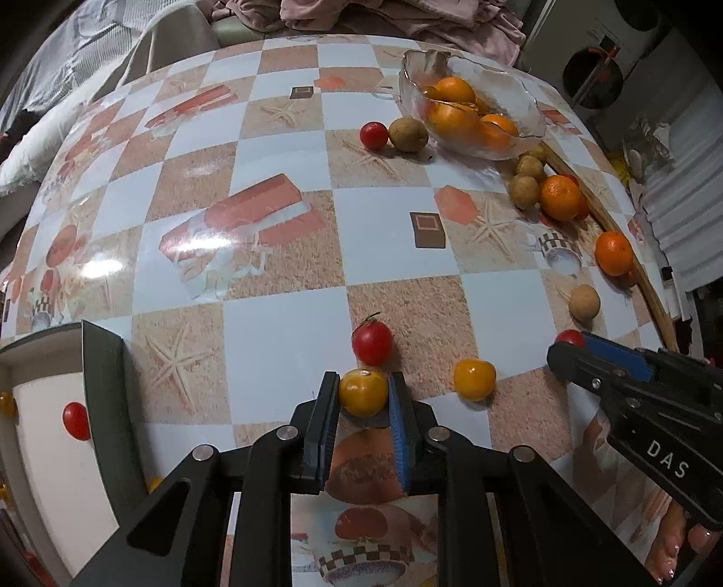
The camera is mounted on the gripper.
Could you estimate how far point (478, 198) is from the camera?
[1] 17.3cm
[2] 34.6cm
[1]
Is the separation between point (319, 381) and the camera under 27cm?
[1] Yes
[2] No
[1]
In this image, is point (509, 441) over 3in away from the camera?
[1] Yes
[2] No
[1]
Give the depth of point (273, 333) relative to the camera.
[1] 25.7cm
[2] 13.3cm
[2]
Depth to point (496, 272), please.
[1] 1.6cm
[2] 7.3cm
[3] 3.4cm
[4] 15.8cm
[4]
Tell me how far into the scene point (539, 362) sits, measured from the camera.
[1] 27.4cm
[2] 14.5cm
[2]
